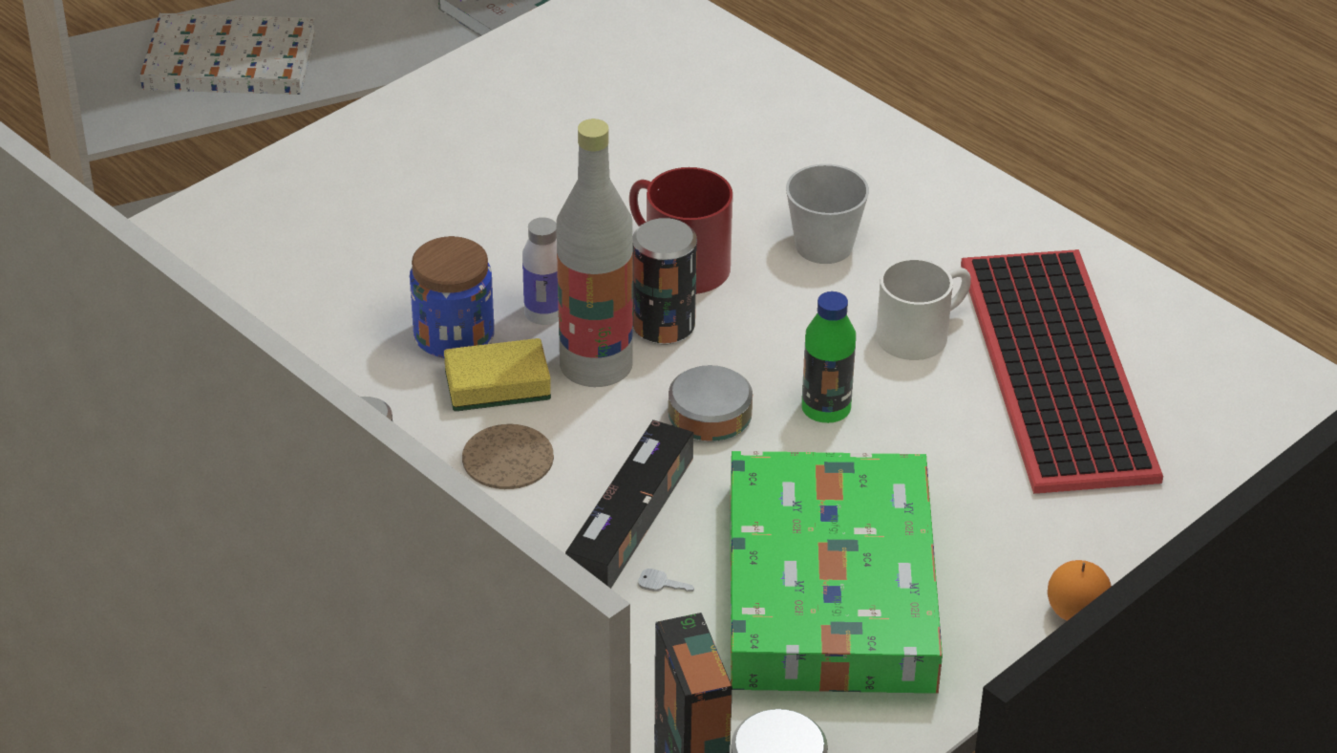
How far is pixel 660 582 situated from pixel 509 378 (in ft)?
0.99

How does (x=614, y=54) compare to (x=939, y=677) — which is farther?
(x=614, y=54)

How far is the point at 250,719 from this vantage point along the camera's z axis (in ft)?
8.11

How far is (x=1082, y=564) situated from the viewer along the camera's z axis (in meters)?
2.52

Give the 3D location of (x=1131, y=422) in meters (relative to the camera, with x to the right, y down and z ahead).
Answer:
(0.465, 0.047, 2.735)

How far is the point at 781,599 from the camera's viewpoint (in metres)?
2.50

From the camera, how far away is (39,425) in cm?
252.0

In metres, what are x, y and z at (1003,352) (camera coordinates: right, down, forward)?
(0.346, -0.025, 2.814)

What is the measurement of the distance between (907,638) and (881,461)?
235mm

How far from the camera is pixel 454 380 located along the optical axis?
9.035ft

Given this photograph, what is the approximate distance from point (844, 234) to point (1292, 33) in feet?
6.01

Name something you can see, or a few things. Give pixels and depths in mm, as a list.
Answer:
- mug (917, 307): 2782 mm
- bottle (829, 360): 2700 mm

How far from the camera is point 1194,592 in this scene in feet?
6.42

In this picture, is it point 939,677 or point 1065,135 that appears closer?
point 939,677

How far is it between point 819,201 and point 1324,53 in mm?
1765

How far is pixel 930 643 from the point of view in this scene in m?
2.46

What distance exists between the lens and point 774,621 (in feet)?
8.13

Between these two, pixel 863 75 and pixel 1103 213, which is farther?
pixel 863 75
